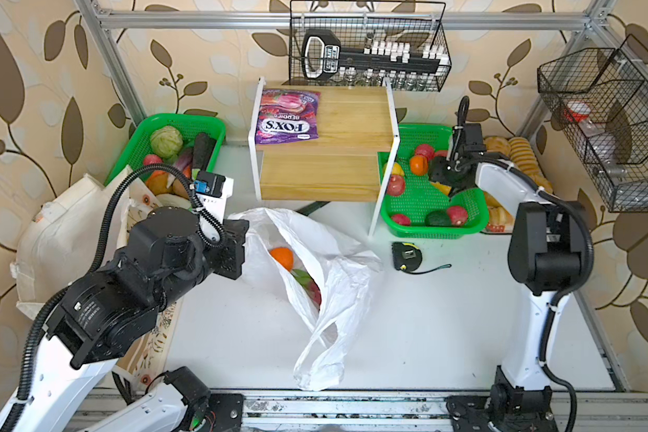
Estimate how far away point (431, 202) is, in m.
1.079
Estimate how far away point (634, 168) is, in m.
0.763
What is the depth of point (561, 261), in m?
0.570
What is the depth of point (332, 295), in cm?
71.0
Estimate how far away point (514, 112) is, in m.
1.163
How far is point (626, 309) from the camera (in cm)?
84.0
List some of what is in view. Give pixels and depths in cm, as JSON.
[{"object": "purple Fox's candy bag", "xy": [283, 114], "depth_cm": 78.8}, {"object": "white wooden two-tier shelf", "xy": [305, 143], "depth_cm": 76.8}, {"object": "plastic bottle red cap", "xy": [578, 112], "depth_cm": 81.9}]
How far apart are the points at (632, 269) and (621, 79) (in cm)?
41.0
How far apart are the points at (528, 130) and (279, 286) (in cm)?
93.9
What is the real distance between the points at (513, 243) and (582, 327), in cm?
46.6
